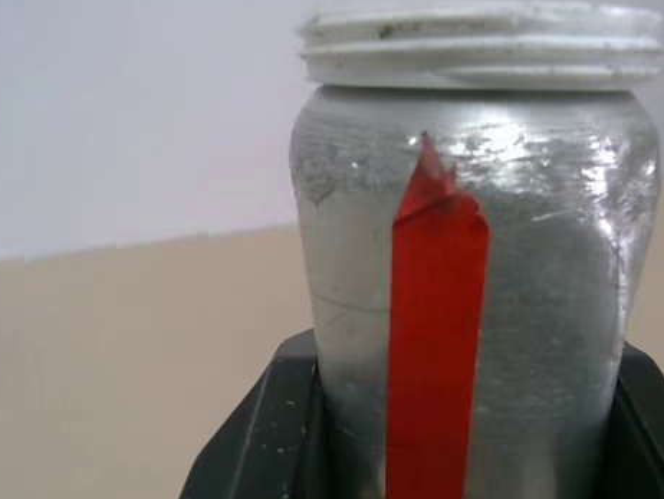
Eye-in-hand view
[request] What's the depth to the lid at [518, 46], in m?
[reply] 0.055 m.
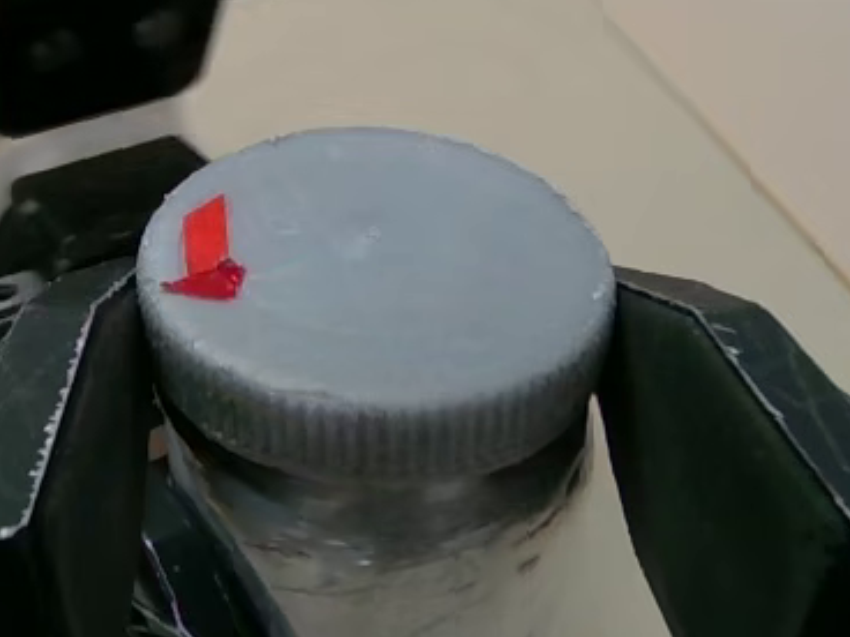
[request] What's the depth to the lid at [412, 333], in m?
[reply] 0.084 m.
